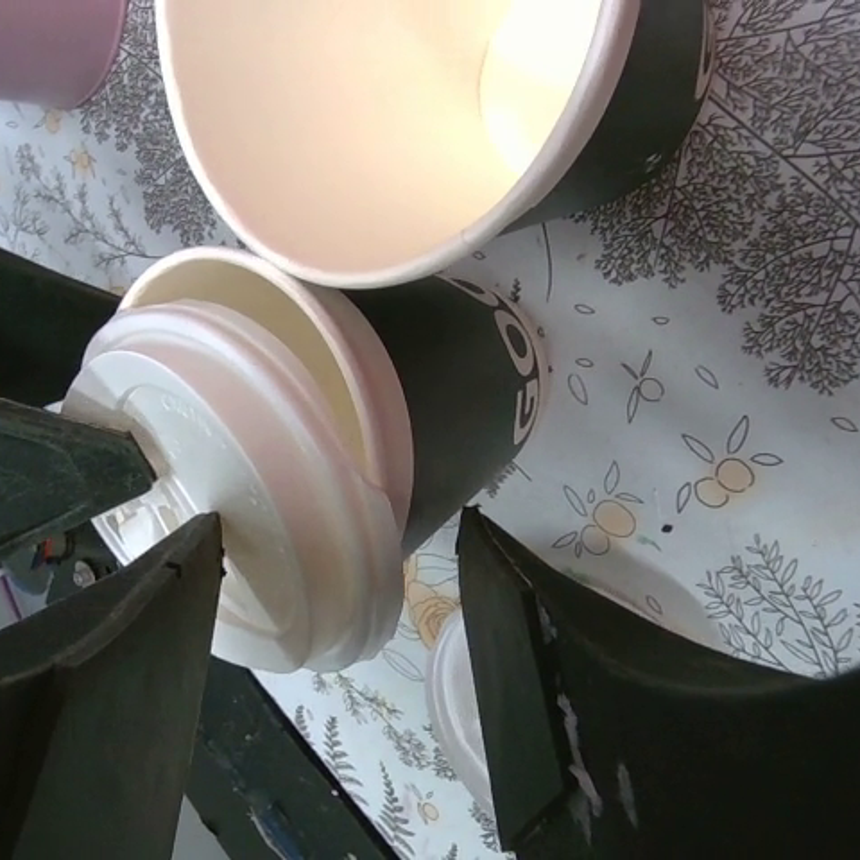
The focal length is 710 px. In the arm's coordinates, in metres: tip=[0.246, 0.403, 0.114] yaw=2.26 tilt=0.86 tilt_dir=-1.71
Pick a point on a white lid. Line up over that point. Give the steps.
White lid: at (228, 420)
Spot straight below the gripper: (339, 528)
Error right in the picture ≈ -0.005 m
Error up in the picture ≈ 0.029 m
Picture right, in the arm's axes = (cos(yaw), sin(yaw)) = (cos(2.26), sin(2.26)) = (-0.636, 0.772)
Picture up, in the arm's axes = (-sin(yaw), cos(yaw)) = (-0.772, -0.636)
Move = error right × picture right + error up × picture up = -0.005 × (-0.636, 0.772) + 0.029 × (-0.772, -0.636) = (-0.019, -0.022) m
Goal = tip + move = (0.246, 0.403) + (-0.019, -0.022) = (0.227, 0.381) m
Length of the move = √((-0.019)² + (-0.022)²) = 0.029 m
Lined up to begin with (within 0.02 m)? 0.029 ≥ 0.02, so no
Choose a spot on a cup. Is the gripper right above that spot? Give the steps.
Cup: at (368, 138)
Spot straight below the gripper: (339, 528)
Error right in the picture ≈ -0.018 m, after correcting for the viewing angle (in raw pixels, the point is right of the landing spot)
Error up in the picture ≈ 0.082 m
Picture right, in the arm's axes = (cos(yaw), sin(yaw)) = (cos(2.26), sin(2.26)) = (-0.636, 0.772)
Picture up, in the arm's axes = (-sin(yaw), cos(yaw)) = (-0.772, -0.636)
Move = error right × picture right + error up × picture up = -0.018 × (-0.636, 0.772) + 0.082 × (-0.772, -0.636) = (-0.052, -0.066) m
Goal = tip + move = (0.246, 0.403) + (-0.052, -0.066) = (0.194, 0.337) m
Length of the move = √((-0.052)² + (-0.066)²) = 0.084 m
Lined up (within 0.02 m)? 0.084 ≥ 0.02, so no
